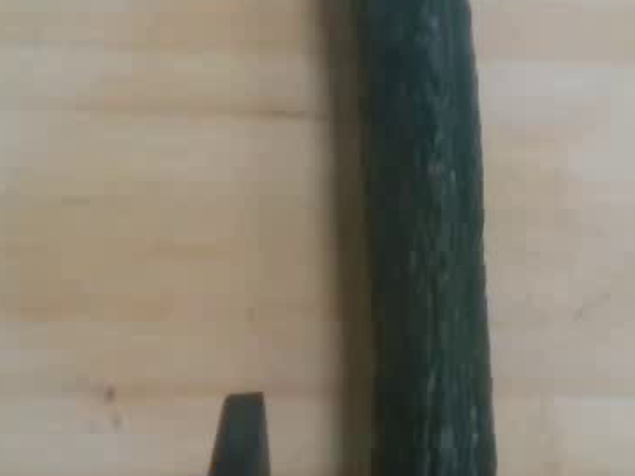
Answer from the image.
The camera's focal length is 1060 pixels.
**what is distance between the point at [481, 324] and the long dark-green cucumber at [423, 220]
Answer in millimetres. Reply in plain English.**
About 34 millimetres apart.

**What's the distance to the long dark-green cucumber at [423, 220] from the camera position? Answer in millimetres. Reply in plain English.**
It's 310 millimetres away.

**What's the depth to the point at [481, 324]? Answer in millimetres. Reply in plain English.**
Approximately 309 millimetres.

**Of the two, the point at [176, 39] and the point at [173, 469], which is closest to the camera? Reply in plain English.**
The point at [173, 469] is nearer.

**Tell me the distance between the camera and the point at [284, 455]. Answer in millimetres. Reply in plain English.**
The depth is 309 millimetres.

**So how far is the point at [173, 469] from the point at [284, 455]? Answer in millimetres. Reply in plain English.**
About 32 millimetres.

